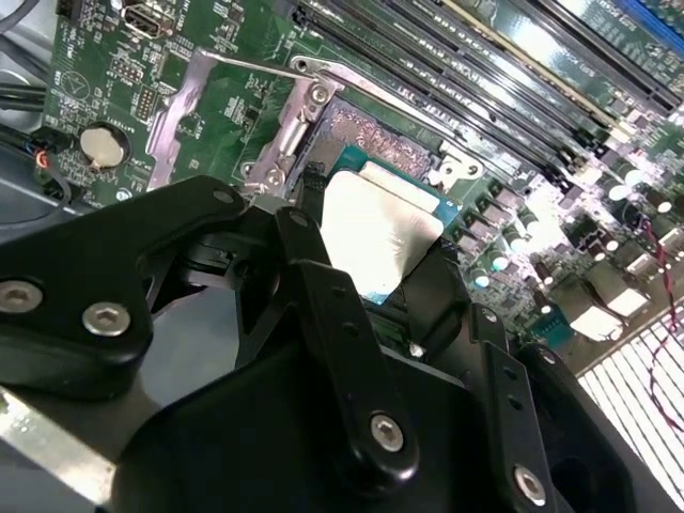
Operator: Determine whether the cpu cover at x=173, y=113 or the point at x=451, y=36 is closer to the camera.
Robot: The cpu cover at x=173, y=113 is nearer the lens.
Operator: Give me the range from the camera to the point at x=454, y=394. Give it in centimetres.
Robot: Roughly 8.6cm from the viewpoint.
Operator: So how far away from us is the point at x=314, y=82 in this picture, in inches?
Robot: 7.1in from the camera.
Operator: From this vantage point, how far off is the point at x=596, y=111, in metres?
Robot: Its depth is about 0.183m.
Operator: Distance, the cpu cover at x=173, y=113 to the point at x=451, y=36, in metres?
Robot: They're about 0.113m apart.
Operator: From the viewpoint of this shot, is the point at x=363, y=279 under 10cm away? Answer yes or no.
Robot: no
